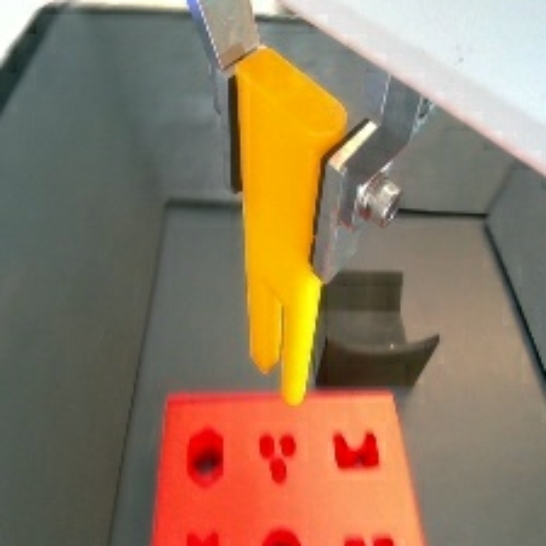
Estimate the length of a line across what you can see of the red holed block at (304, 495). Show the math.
Physical size ≈ 22.5 cm
Endpoints: (158, 495), (411, 495)
Size in pixels = 411 - 158 = 253 px
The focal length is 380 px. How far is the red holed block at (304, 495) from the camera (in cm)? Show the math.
Distance from the camera = focal length · physical size / size in pixels = 380 · 22.5 / 253 = 33.8 cm
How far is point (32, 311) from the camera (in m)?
0.353
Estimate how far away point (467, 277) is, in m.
0.538
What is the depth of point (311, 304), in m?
0.170
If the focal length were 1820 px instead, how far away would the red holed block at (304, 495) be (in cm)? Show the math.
Distance from the camera = focal length · physical size / size in pixels = 1820 · 22.5 / 253 = 161.9 cm
